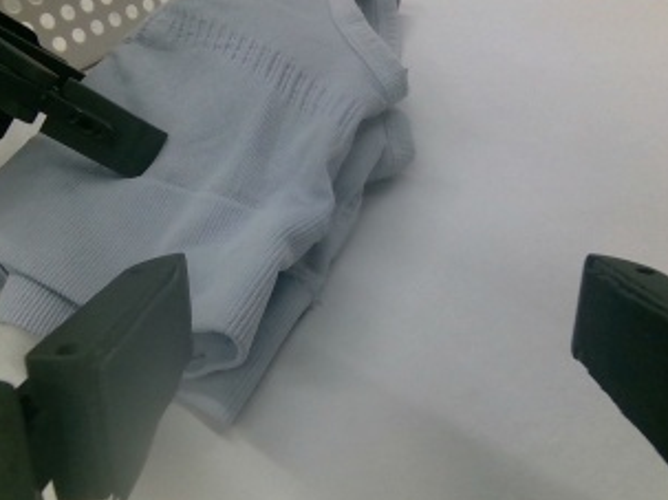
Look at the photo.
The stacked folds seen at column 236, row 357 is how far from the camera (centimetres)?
The stacked folds seen at column 236, row 357 sits about 13.0 centimetres away.

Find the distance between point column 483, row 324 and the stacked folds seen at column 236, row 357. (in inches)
~3.3 inches

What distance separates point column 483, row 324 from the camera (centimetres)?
About 16.2 centimetres from the camera.

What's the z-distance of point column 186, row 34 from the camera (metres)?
I'd estimate 0.214 metres.

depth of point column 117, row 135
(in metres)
Close to 0.180 metres.

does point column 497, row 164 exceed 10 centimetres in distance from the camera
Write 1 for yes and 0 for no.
1

